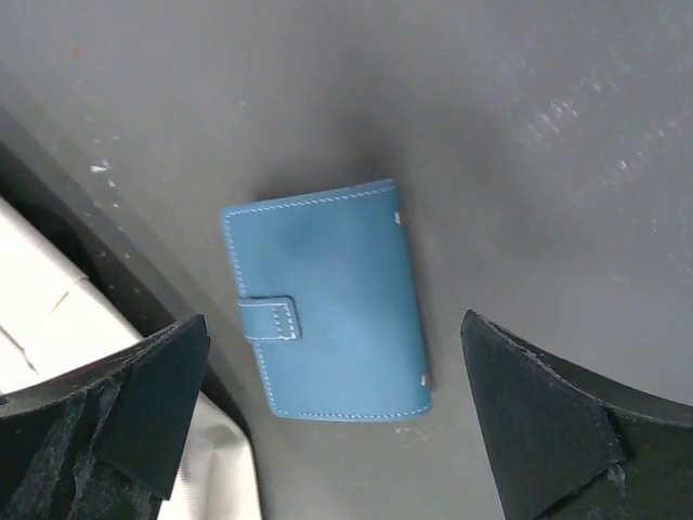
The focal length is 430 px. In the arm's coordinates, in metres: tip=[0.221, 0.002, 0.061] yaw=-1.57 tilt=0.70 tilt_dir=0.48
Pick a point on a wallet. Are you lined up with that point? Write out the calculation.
Wallet: at (325, 303)
Spot straight below the gripper: (362, 294)
Error right in the picture ~ -0.017 m
Error up in the picture ~ -0.006 m
Picture right, in the arm's axes = (cos(yaw), sin(yaw)) = (cos(-1.57), sin(-1.57)) = (0.001, -1.000)
Picture up, in the arm's axes = (-sin(yaw), cos(yaw)) = (1.000, 0.001)
Move = error right * picture right + error up * picture up = -0.017 * (0.001, -1.000) + (-0.006) * (1.000, 0.001) = (-0.006, 0.017) m
Target = tip + move = (0.221, 0.002) + (-0.006, 0.017) = (0.215, 0.019) m
Distance to move = sqrt((-0.006)**2 + 0.017**2) = 0.018 m
Lined up (within 0.02 m)? 0.018 < 0.02, so yes
